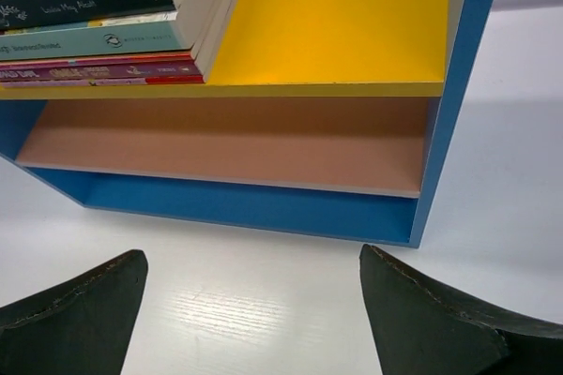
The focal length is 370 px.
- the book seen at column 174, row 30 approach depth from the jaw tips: 136 millimetres.
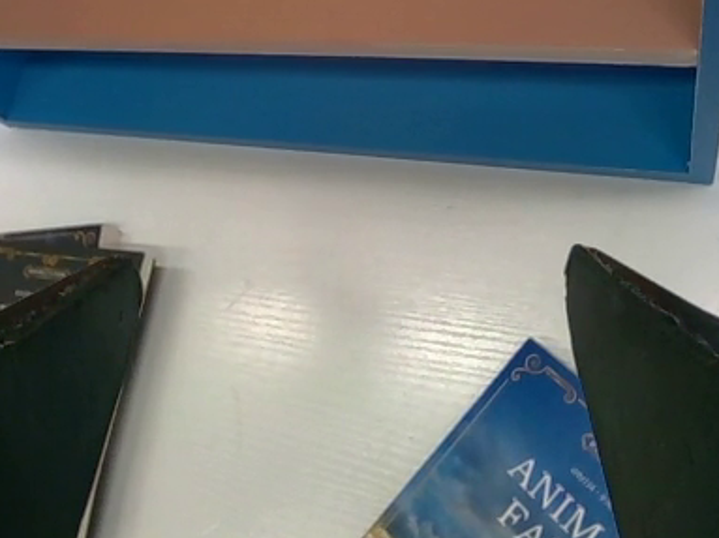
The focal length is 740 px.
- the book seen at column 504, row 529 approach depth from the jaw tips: 11 millimetres.
